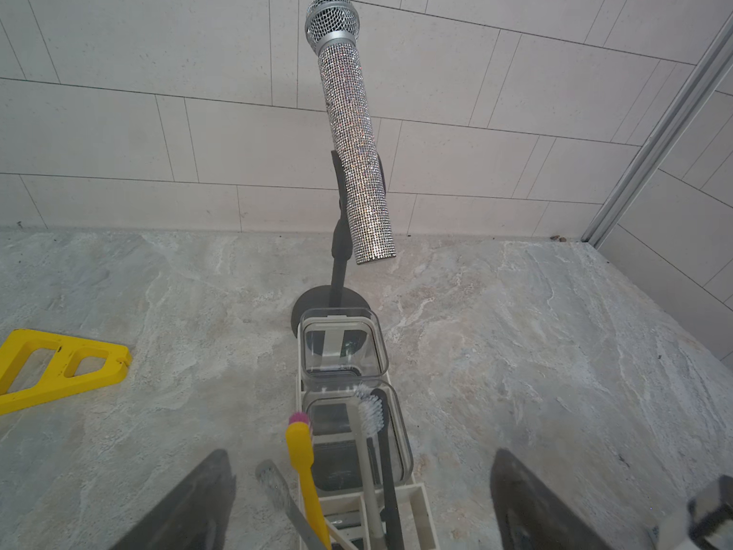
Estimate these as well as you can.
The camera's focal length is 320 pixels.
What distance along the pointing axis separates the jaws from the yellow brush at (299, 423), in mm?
61 mm.
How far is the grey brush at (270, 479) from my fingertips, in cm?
24.6 cm.
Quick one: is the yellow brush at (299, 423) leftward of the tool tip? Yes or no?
Yes.
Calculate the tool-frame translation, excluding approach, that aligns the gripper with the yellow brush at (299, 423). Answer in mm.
Left: 34 mm / down: 59 mm.
